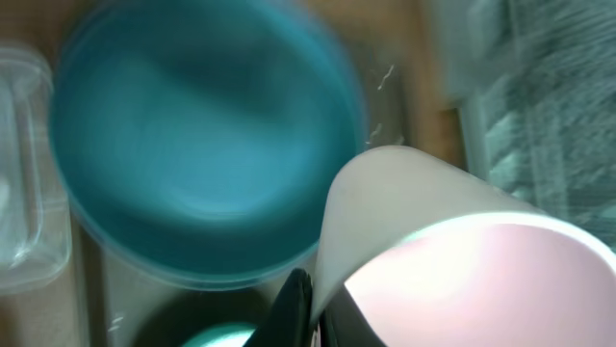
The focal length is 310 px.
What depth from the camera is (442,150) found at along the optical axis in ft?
1.268

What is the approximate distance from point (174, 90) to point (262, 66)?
0.072 meters

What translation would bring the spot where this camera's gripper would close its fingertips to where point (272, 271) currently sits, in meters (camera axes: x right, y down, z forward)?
(-0.025, 0.034, 0.124)

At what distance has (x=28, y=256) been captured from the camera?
0.190 meters

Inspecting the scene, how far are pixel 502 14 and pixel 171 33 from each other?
1.016 feet

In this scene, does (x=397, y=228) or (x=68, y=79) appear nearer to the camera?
(x=397, y=228)

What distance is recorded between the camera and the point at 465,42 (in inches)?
13.51

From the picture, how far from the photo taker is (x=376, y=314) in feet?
0.386

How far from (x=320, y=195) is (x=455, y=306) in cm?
15.9

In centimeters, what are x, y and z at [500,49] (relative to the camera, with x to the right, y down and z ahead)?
(19.3, -12.7, 31.5)

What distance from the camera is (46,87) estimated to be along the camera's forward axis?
0.644 feet

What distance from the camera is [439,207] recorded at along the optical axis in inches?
2.68

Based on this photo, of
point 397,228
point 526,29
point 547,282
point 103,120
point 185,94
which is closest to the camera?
point 397,228

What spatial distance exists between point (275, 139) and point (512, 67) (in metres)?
0.245

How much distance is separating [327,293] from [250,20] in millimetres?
219

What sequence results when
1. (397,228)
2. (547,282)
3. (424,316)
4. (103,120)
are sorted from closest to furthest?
(397,228), (547,282), (424,316), (103,120)

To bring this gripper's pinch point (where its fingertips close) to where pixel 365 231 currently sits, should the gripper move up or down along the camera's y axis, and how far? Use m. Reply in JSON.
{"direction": "up", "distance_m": 0.020}

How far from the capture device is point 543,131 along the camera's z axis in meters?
0.353

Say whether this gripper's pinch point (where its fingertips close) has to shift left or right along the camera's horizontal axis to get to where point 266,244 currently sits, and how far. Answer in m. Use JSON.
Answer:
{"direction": "left", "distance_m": 0.034}

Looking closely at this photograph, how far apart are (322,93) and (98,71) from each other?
157 mm

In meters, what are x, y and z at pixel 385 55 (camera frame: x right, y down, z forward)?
(0.083, -0.132, 0.347)

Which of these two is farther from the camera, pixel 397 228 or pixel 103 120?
pixel 103 120

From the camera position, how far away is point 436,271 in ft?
0.395

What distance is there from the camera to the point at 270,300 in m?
0.268

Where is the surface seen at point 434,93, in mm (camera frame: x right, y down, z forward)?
(153, -100, 384)

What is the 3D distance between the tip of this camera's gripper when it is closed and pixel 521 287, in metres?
0.068

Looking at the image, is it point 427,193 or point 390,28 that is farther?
point 390,28
